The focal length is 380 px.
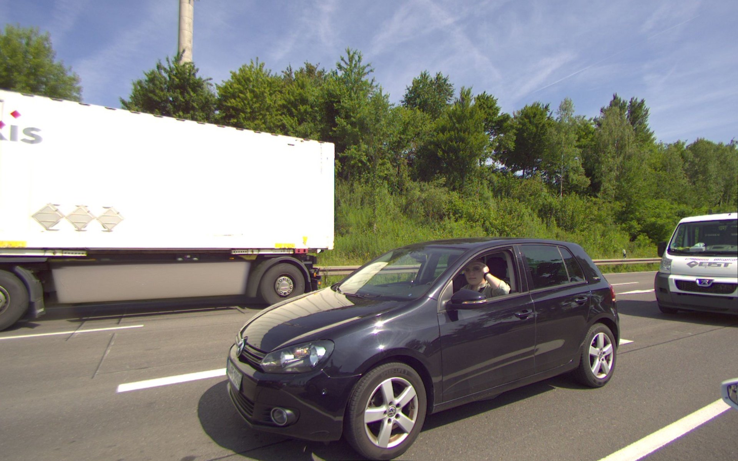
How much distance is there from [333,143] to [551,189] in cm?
4033

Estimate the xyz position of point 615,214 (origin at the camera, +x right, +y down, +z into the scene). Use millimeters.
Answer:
(25284, -1900, 39256)

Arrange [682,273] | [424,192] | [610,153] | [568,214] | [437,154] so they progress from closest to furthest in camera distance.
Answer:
[682,273], [424,192], [437,154], [568,214], [610,153]

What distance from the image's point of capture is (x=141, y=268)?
7.77 meters

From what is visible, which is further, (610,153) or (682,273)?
(610,153)

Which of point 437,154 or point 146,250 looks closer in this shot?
point 146,250

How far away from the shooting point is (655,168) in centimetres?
5415

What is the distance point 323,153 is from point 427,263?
5.92 meters

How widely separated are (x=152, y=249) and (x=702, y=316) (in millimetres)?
11362

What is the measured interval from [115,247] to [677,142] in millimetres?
77890

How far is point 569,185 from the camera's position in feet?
142

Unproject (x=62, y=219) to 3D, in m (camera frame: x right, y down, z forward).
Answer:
(-5.62, -0.24, 6.87)

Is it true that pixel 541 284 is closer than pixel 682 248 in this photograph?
Yes

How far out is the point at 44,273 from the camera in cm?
675

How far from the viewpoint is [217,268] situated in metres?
8.51

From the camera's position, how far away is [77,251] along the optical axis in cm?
702

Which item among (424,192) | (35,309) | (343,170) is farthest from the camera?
(424,192)

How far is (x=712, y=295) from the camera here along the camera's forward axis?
7.08 metres

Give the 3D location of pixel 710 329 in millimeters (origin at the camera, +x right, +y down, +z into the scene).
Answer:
(5784, 1574, 6457)

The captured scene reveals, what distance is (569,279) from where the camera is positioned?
3814 mm

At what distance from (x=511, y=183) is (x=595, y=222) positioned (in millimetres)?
8592

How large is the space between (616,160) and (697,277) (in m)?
40.3

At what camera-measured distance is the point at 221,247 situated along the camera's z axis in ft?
29.7
